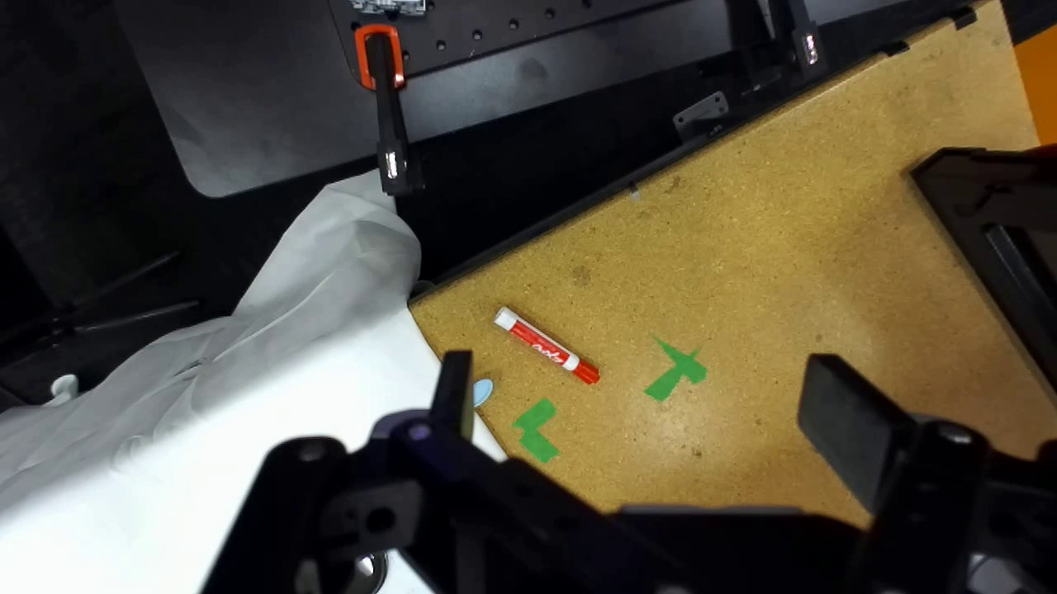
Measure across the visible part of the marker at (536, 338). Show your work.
Physical size ≈ 11.8 cm
Opposite edges: (497, 313), (598, 379)
Apparent size = √((598 - 497)² + (379 - 313)²) = 121 px
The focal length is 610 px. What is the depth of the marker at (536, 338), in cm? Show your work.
Distance = focal length · physical size / apparent size = 610 · 11.8 / 121 = 59.5 cm
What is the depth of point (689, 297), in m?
0.59
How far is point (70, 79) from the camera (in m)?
1.17
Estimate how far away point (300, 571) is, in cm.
8.1
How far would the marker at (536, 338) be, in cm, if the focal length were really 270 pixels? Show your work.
Distance = focal length · physical size / apparent size = 270 · 11.8 / 121 = 26.3 cm
